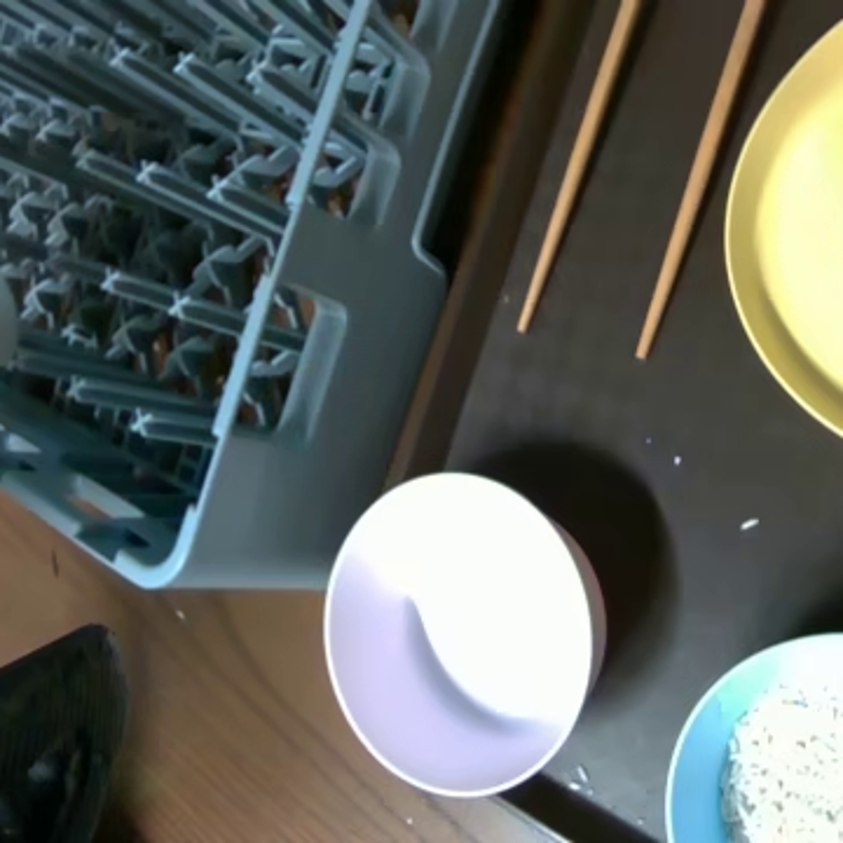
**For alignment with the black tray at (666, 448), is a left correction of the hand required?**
No.

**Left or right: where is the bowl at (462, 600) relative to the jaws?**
Left.

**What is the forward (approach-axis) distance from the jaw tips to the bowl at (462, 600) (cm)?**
20.0 centimetres.

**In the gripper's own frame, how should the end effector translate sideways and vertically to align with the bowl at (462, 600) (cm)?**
Left by 1.3 centimetres; down by 14.1 centimetres.

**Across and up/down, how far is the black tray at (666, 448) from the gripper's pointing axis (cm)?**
Right by 6.9 centimetres; down by 6.7 centimetres.

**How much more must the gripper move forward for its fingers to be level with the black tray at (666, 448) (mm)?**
201 millimetres.

